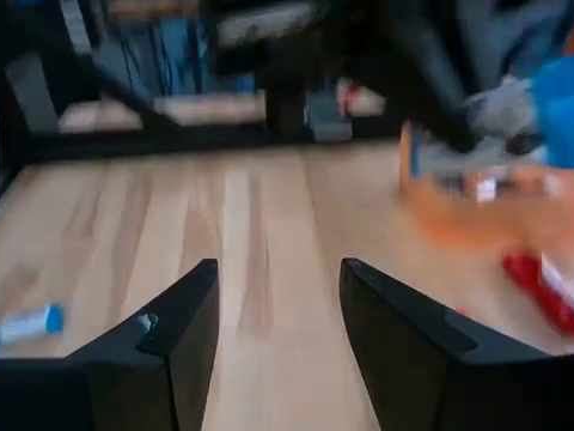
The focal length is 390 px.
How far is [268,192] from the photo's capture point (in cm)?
45.7

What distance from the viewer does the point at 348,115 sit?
1.782 ft

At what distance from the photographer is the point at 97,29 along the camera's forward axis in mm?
1455

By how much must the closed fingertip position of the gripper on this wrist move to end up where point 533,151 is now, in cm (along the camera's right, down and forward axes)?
(7.9, -3.8, 2.3)

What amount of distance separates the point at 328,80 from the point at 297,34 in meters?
0.03

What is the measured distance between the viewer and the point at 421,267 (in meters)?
0.37

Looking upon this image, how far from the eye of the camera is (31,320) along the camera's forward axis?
299mm

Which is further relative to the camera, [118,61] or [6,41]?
[118,61]

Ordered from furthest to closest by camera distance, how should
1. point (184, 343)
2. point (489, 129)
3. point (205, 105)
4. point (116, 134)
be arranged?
point (205, 105), point (116, 134), point (489, 129), point (184, 343)

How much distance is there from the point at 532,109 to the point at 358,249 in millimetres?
263

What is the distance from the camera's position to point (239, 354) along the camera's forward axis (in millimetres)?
296

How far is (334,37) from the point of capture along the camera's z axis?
170 millimetres

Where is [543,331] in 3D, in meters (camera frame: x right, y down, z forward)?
(0.198, 0.089, 0.318)

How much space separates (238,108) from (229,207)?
24.9 cm

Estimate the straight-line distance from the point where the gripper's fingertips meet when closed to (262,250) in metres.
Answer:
0.28

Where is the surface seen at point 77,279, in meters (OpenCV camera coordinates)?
(-0.198, 0.060, 0.350)

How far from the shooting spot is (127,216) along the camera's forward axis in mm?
421

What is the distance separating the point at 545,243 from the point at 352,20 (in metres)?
0.33

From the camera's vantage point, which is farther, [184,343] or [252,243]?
[252,243]

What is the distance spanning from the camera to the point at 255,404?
267mm

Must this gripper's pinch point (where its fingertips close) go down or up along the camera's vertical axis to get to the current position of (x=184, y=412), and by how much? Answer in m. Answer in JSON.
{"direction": "down", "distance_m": 0.017}

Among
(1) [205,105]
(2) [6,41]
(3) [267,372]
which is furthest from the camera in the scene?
(1) [205,105]

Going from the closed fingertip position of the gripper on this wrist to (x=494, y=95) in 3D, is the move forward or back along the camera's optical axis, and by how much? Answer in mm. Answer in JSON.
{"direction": "forward", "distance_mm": 36}

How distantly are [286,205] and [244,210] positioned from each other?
0.05 meters

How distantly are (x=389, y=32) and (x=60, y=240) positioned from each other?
1.237 feet

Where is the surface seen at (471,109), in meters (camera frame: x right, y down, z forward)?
(0.070, -0.040, 0.153)

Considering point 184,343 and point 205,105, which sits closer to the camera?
point 184,343
